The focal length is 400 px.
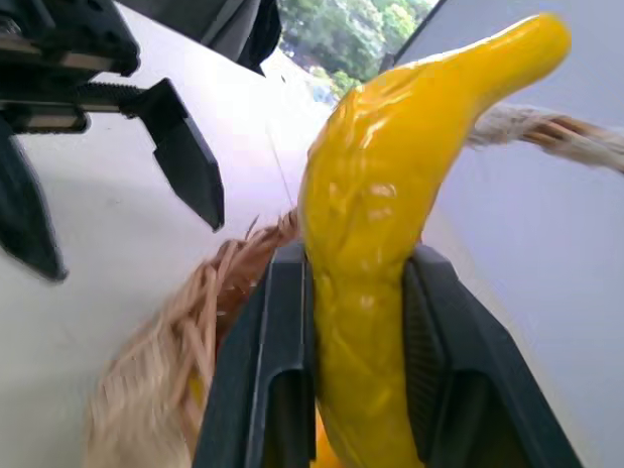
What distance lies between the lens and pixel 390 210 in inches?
2.84

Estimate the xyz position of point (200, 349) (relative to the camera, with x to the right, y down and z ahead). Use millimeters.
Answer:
(-42, 43, 149)

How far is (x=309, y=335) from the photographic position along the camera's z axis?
6.2 centimetres

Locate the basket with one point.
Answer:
[183,342]

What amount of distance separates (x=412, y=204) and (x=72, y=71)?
14.3cm

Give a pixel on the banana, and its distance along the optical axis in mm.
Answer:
(379,241), 72 mm

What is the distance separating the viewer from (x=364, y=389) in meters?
0.072

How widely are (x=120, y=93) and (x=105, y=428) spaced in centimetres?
15.2

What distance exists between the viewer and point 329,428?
76 millimetres

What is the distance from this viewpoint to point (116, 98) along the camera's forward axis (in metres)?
0.179

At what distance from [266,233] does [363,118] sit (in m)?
0.155

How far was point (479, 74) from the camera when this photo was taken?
80mm

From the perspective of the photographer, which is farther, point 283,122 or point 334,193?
point 283,122

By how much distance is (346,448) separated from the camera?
7.5 cm

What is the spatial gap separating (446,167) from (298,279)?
0.036 meters

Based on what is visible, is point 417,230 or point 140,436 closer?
point 417,230

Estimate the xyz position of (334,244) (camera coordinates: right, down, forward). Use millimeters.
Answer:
(4, 2, 74)

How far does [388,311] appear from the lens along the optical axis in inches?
2.86

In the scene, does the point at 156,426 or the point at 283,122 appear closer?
the point at 156,426
